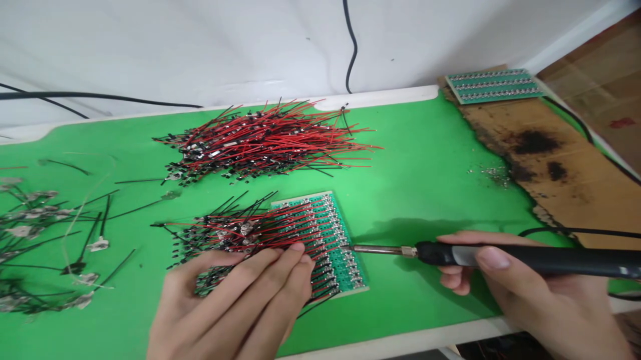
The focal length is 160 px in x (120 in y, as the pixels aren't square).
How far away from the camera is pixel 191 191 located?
188mm

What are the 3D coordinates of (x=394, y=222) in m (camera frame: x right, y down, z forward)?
(0.086, 0.062, 0.180)

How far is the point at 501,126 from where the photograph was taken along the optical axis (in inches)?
8.58

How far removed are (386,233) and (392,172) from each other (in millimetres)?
95

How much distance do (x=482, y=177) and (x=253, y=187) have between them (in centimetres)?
28.1

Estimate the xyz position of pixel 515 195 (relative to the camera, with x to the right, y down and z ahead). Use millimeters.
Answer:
(236, 24, 191)

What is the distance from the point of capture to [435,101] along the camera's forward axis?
240mm

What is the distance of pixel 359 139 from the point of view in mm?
217

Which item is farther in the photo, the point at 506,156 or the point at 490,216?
the point at 506,156

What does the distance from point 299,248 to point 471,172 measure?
0.235 metres

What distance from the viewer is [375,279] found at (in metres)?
0.157

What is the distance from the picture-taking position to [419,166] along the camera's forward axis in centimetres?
20.3

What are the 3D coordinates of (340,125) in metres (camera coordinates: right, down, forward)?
(0.032, -0.103, 0.224)

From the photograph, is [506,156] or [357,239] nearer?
[357,239]

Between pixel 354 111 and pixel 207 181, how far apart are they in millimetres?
234

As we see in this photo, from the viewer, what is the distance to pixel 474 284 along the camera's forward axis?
13.0 cm

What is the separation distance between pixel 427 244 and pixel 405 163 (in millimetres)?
126

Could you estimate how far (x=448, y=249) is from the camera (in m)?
0.122

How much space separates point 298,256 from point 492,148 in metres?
0.289

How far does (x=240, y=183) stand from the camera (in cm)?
18.9
